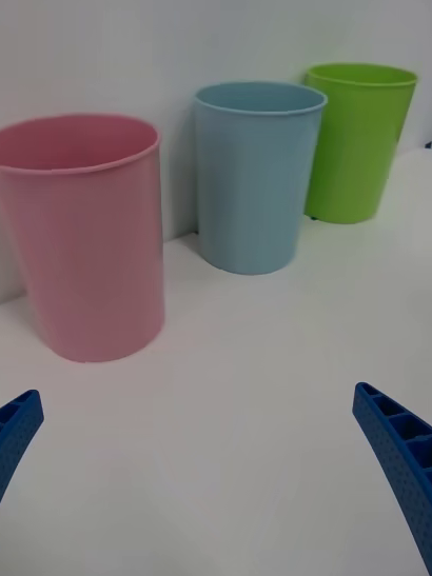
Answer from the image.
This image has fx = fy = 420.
Operator: How far into the scene is the lime green bin located at <355, 142>, counting from the camera? Report lengths in cm. Just the number.
Robot: 62.4
Operator: How far back from the lens is the light blue bin located at <256, 180>? Report lengths in cm. Just the number.
Robot: 49.8
Operator: Please tell me the depth of the pink bin located at <82, 237> as seen from the camera. Report lengths in cm. Just the number.
Robot: 35.4
